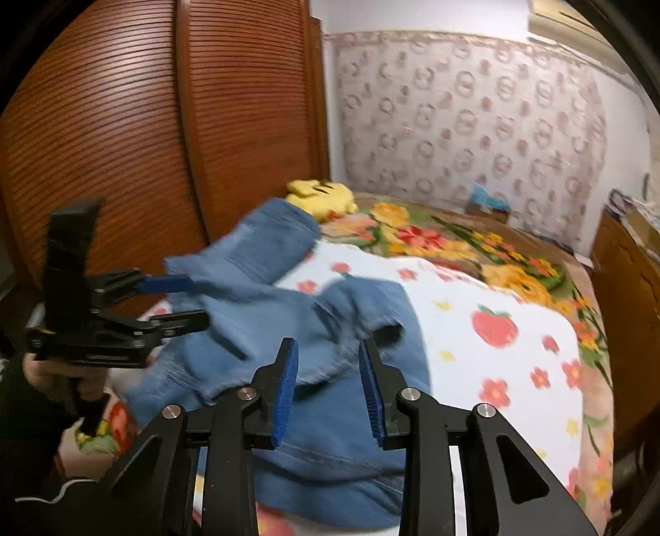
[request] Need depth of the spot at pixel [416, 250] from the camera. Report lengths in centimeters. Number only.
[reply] 96
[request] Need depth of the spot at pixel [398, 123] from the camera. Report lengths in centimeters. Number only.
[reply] 171
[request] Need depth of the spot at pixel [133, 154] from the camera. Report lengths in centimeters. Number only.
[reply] 50
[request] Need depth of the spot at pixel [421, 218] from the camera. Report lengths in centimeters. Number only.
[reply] 121
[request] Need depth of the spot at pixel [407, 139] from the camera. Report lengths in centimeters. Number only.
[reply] 176
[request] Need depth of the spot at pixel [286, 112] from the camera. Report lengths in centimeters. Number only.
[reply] 93
